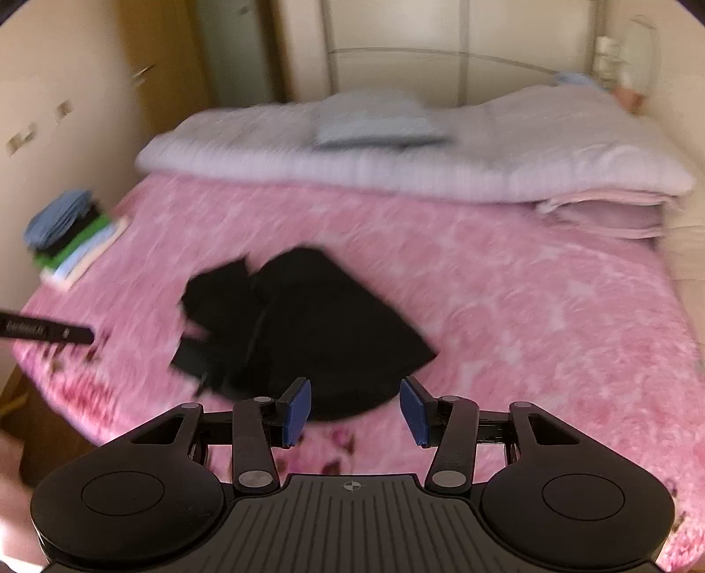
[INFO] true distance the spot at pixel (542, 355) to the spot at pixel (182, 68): 285.2 cm
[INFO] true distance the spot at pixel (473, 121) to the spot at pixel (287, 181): 74.9 cm
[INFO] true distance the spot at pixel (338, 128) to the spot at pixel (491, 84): 151.1 cm
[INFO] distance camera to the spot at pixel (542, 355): 53.7 cm
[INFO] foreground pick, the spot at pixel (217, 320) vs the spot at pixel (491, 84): The spot at pixel (217, 320)
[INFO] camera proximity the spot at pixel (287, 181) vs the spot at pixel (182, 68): The spot at pixel (287, 181)
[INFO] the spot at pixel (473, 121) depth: 107.1 cm
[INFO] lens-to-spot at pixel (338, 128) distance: 90.2 cm
